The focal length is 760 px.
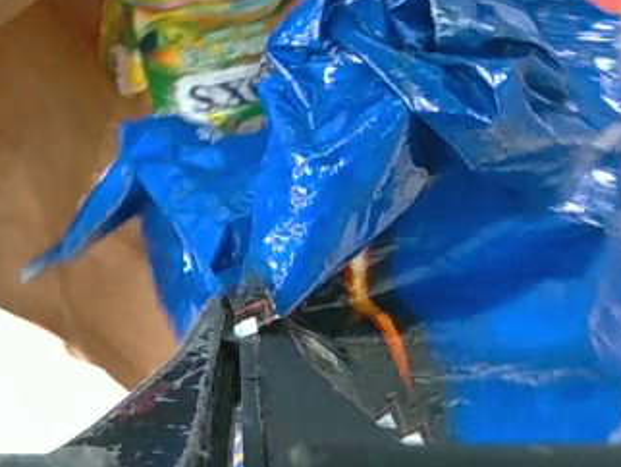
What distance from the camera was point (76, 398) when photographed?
0.45 m

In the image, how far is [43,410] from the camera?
1.492ft

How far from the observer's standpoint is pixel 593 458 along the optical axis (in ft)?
0.12

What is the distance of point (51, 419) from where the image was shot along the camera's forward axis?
1.482 ft

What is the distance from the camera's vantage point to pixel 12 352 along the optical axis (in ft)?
1.55

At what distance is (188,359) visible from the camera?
0.11 m

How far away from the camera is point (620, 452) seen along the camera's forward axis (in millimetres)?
36

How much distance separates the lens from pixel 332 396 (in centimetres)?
9.6

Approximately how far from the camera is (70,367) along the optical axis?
1.508 ft
